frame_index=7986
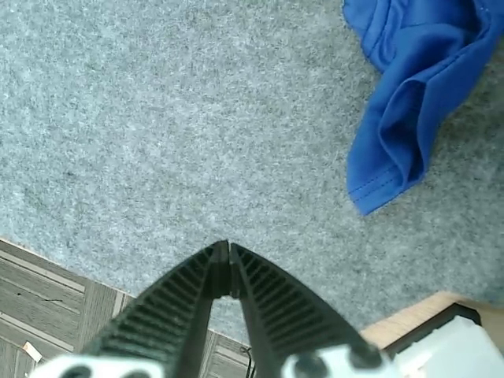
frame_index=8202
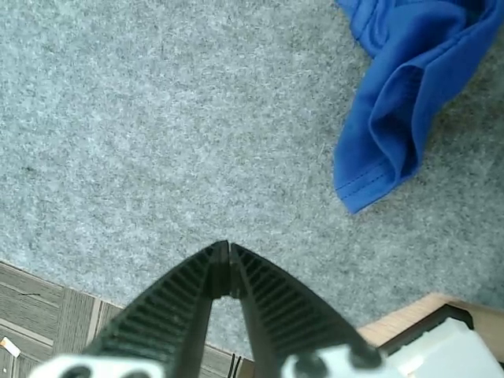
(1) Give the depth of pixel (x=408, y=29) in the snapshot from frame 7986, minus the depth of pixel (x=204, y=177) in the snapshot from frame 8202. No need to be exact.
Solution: -5 cm.
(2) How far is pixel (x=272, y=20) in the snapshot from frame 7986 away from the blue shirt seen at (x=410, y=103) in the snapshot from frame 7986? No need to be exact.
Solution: Roughly 10 cm.
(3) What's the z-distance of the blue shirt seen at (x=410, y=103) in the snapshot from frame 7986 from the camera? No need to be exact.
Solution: Roughly 18 cm.
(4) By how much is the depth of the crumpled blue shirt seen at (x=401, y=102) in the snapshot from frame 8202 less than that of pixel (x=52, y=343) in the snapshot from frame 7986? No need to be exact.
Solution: 98 cm.
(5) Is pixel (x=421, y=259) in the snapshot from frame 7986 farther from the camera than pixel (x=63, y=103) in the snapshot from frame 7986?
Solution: No.
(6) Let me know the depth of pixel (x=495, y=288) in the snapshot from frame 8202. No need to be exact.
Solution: Roughly 20 cm.
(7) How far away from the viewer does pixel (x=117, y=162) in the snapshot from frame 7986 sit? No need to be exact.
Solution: Roughly 26 cm.
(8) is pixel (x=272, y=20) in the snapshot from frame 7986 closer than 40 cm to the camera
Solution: Yes.
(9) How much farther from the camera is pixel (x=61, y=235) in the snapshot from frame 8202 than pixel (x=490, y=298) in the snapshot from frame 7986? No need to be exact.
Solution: 4 cm.
